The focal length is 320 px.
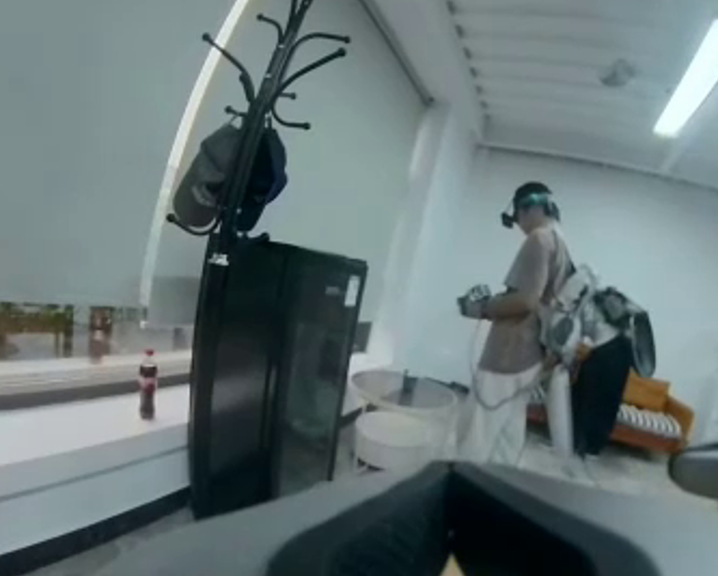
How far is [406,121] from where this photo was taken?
215.3cm

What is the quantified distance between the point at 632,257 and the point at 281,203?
283.1 centimetres

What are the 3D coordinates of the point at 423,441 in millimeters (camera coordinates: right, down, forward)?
(312, 798, 1560)

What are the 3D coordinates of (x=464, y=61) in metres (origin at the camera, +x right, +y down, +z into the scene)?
(0.700, -1.684, 2.033)

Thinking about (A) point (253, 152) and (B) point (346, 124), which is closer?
(A) point (253, 152)

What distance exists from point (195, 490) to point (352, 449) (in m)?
1.08

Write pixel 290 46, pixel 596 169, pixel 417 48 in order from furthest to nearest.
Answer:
1. pixel 596 169
2. pixel 417 48
3. pixel 290 46

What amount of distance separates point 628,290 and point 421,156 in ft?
7.00

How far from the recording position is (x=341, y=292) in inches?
41.05

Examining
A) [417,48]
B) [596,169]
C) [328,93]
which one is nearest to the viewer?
[328,93]

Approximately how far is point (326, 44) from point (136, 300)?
53.28 inches

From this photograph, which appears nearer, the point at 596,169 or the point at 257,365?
the point at 257,365

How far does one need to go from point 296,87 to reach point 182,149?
580 millimetres

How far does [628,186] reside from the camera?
2261 millimetres

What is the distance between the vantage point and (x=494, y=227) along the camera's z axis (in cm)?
290.0

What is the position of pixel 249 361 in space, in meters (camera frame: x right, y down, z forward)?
(-0.296, 0.192, 0.862)

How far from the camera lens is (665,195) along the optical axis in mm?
2068

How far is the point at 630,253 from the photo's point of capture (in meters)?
2.23

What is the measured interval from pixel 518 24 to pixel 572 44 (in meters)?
0.37

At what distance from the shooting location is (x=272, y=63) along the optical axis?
2.377 ft

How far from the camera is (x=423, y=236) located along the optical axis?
2.35 meters

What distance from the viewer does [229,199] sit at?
744 millimetres
